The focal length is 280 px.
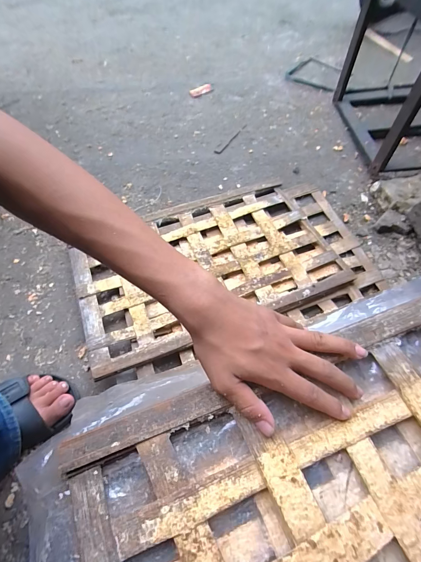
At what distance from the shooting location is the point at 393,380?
277 millimetres

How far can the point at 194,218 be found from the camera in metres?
0.663

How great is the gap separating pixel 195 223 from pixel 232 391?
0.474 meters

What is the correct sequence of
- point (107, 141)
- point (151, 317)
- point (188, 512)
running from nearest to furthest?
1. point (188, 512)
2. point (151, 317)
3. point (107, 141)

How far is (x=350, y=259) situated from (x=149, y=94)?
817 mm

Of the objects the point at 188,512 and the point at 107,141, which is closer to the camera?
the point at 188,512

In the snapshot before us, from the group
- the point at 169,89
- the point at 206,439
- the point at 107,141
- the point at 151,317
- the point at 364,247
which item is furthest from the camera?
the point at 169,89

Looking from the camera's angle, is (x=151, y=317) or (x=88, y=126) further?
(x=88, y=126)

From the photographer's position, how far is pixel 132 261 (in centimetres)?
22.5

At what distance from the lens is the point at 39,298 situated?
569 millimetres

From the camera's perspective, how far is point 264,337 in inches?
9.90

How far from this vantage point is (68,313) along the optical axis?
555 mm

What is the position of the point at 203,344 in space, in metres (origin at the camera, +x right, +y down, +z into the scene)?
(-0.006, 0.056, 0.244)

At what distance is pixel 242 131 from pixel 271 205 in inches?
12.36

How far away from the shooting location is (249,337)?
247mm

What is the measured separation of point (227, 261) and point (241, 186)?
25.1 cm

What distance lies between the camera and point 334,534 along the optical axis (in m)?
0.217

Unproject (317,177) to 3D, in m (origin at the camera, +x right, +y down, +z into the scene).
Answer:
(0.292, -0.282, 0.751)

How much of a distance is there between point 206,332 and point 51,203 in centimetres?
15.8

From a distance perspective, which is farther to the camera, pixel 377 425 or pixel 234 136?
pixel 234 136

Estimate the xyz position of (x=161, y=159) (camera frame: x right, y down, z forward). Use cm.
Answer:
(-13.9, -34.1, 76.8)

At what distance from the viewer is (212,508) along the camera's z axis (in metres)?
0.222

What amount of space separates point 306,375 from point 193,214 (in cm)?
50.0
